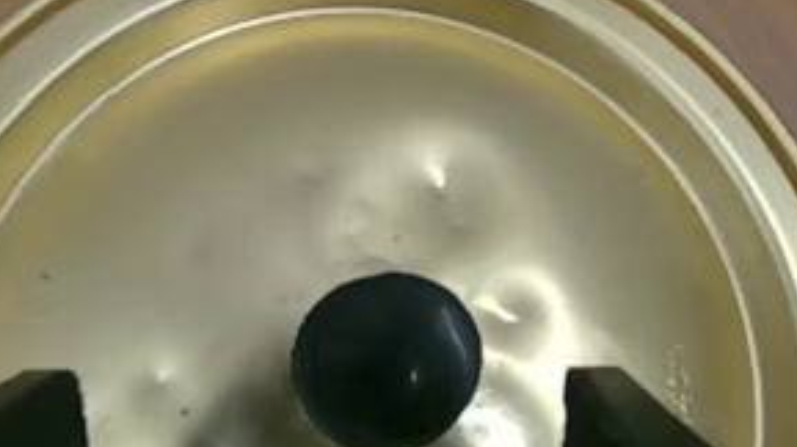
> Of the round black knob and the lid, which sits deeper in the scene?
the lid
